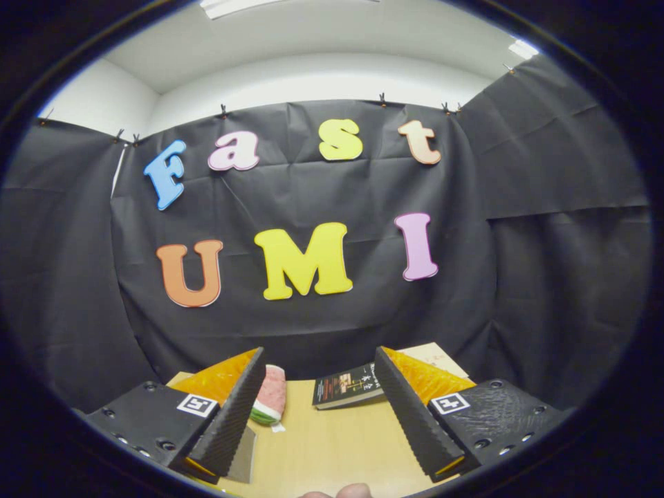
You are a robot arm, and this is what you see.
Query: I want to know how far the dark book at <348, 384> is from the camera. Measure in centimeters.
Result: The dark book at <348, 384> sits about 57.6 centimeters away.
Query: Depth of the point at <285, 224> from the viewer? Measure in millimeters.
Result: Approximately 843 millimeters.
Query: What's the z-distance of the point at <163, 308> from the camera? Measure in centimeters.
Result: It's roughly 75.3 centimeters from the lens.
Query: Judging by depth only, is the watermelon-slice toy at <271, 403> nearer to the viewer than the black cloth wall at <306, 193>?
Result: Yes.
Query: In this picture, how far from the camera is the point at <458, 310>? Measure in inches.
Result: Around 34.4 inches.
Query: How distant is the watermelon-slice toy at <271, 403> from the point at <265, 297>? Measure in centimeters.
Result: Best guess: 47.1 centimeters.
